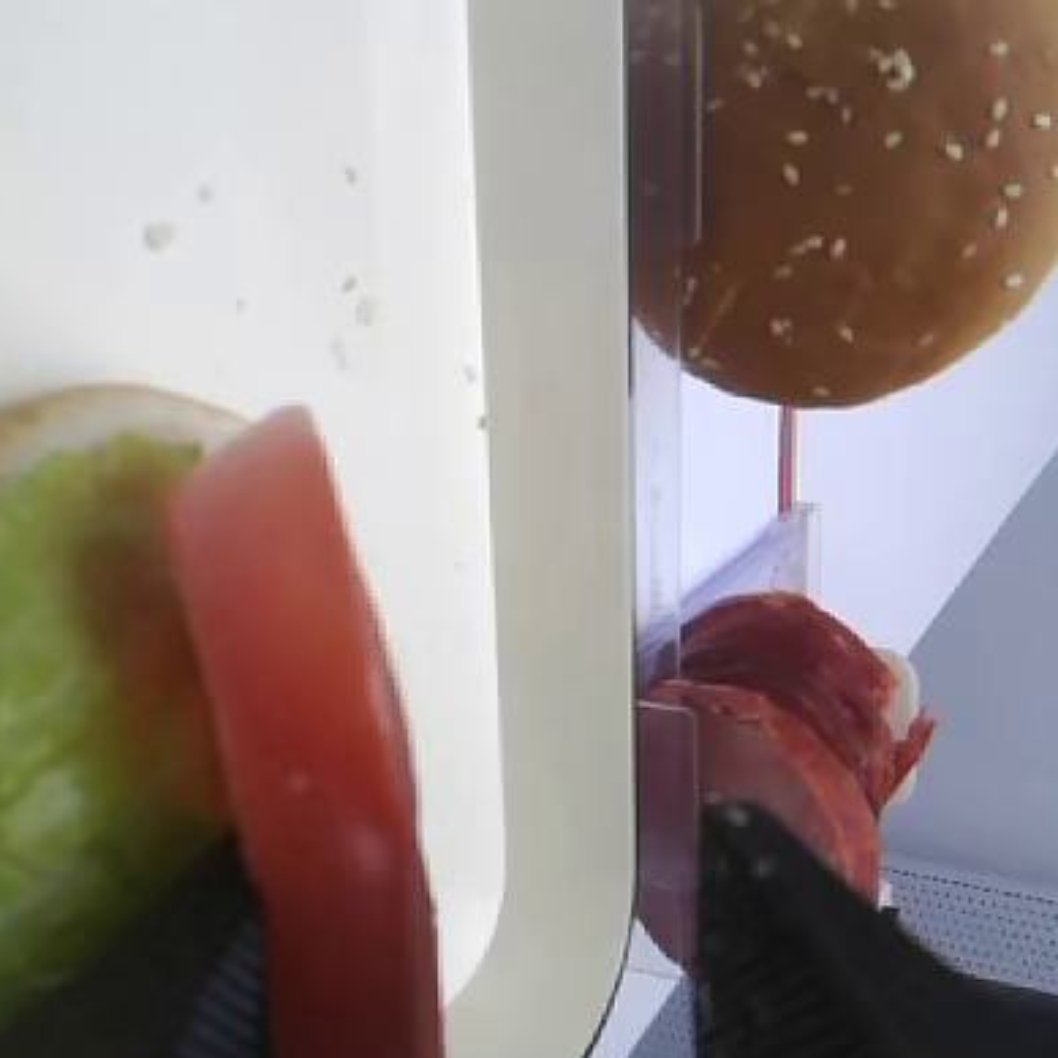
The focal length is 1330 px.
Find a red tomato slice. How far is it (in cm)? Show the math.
Location: (276, 605)
Opposite edges: (251, 872), (414, 842)
Span in pixels = sqrt((414 - 251)^2 + (872 - 842)^2) = 166 px
Actual span: about 1.3 cm
Distance from the camera = focal length * actual span / span in pixels = 1330 * 1.3 / 166 = 10.4 cm
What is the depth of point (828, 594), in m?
0.46
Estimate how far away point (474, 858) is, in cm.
24.9
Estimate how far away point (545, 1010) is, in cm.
24.9
